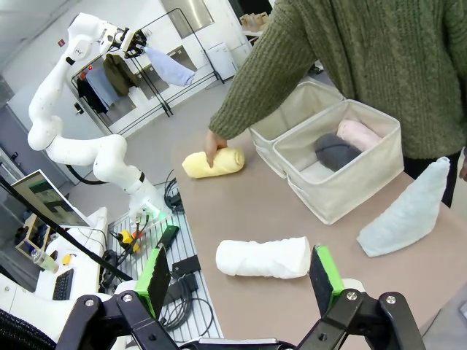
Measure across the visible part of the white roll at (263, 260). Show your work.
Physical size ≈ 7.2 cm
Opposite edges: (262, 243), (264, 276)
Size in pixels = √((264 − 262)² + (276 − 243)²) = 33 px
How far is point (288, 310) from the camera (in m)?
0.512
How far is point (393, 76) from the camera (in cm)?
49.7
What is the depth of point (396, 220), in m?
0.444
